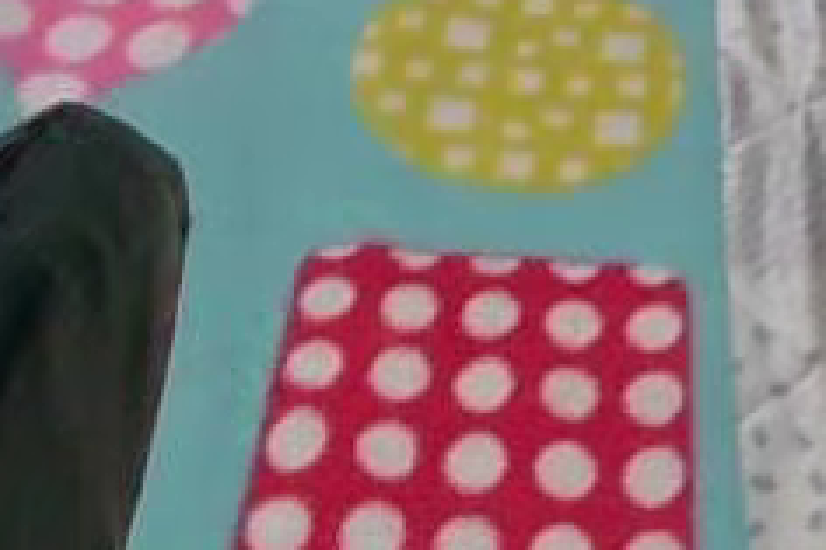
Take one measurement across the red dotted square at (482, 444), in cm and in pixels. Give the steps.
Real size ≈ 13.3 cm
Opposite edges: (263, 422), (691, 466)
Apparent size = √((691 − 263)² + (466 − 422)²) = 430 px
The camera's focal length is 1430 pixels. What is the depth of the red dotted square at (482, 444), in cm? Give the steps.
Depth = focal length × real size ÷ apparent size = 1430 × 13.3 ÷ 430 = 44.2 cm
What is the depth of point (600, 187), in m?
0.529
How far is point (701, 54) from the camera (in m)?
0.592
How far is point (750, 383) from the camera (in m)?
0.473
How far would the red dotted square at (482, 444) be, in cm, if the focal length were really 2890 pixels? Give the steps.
Depth = focal length × real size ÷ apparent size = 2890 × 13.3 ÷ 430 = 89.4 cm
